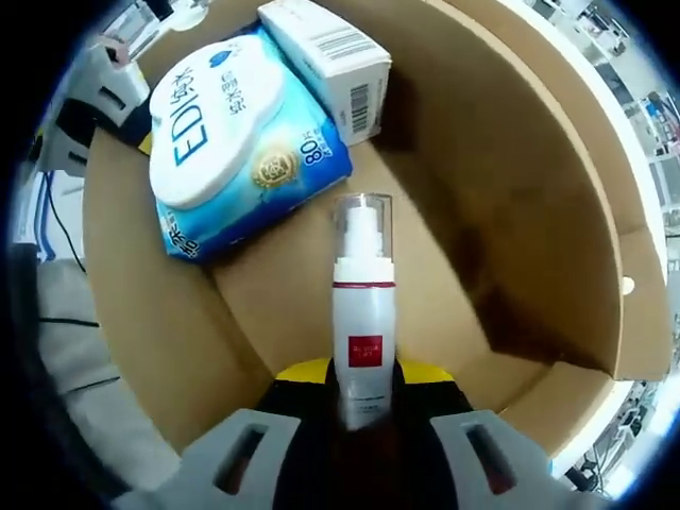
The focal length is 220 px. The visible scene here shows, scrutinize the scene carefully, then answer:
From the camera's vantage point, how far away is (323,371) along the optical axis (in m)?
0.09

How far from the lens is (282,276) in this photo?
120 millimetres

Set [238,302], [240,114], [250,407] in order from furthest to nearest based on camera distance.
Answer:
[238,302] > [250,407] > [240,114]

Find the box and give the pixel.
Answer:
(510, 213)

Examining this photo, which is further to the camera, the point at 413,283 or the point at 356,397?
the point at 413,283

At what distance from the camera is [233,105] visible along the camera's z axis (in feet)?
0.20

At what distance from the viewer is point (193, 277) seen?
102mm

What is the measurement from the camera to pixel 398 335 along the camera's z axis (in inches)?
4.76

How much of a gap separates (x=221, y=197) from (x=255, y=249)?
5.2 centimetres

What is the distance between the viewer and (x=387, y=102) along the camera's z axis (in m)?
0.10

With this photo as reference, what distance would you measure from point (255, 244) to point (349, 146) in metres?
0.08

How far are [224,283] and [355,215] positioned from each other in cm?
9.0

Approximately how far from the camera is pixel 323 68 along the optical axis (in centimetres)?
5.9

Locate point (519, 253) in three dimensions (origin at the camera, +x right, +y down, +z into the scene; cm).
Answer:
(7.1, -0.3, 8.1)

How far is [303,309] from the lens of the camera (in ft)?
0.40

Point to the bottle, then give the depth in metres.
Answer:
[362,319], 0.092 metres

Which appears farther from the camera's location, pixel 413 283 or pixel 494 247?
pixel 413 283

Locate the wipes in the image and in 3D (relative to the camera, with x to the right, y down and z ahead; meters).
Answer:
(228,138), at (-0.047, -0.044, 0.062)

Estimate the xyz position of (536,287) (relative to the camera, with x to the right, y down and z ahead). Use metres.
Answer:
(0.080, 0.013, 0.078)

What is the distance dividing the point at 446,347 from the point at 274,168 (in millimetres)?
131
